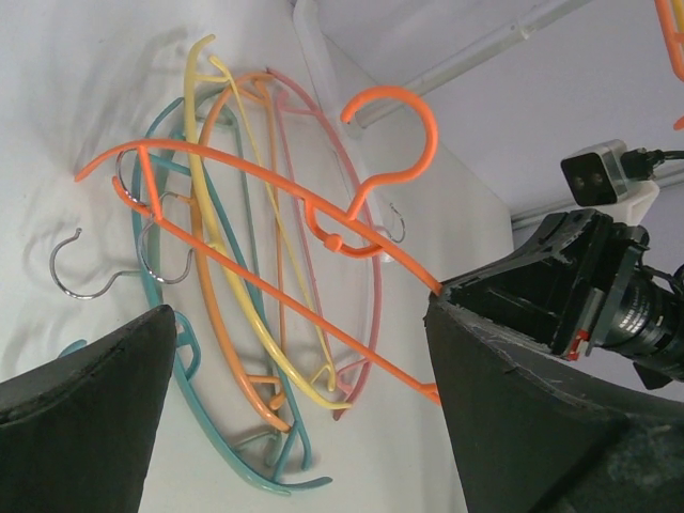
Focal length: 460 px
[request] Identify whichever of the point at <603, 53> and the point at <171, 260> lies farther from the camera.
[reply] the point at <603, 53>
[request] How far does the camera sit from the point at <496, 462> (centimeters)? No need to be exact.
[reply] 10 centimeters
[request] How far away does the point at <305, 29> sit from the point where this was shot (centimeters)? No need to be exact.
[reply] 62 centimeters
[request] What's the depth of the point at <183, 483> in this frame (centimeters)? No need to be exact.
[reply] 36 centimeters
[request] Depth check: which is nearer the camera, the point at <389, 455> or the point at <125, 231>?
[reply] the point at <125, 231>
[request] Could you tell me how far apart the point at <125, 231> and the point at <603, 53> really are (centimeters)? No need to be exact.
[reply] 69 centimeters
